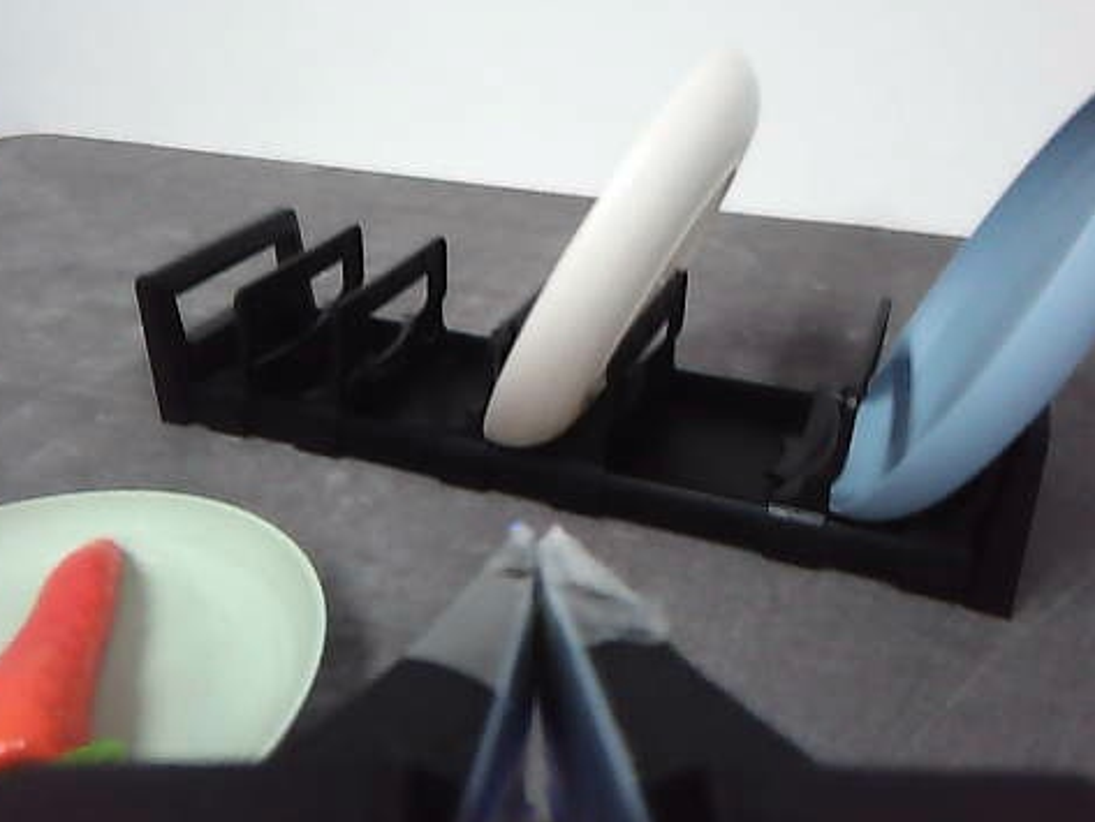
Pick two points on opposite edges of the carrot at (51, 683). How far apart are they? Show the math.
True size ≈ 3.4 cm
Opposite edges: (2, 650), (90, 710)
Size in the image = √((90 - 2)² + (710 - 650)²) = 107 px
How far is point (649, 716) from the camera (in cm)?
8.7
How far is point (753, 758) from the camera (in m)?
0.08
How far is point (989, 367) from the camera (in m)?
0.32
